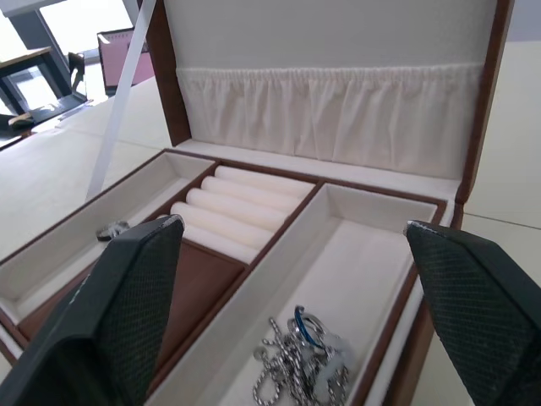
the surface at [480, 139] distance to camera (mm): 154
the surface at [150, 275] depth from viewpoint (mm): 73
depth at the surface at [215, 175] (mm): 232
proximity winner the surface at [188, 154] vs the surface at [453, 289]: surface at [453, 289]
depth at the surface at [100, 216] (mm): 241
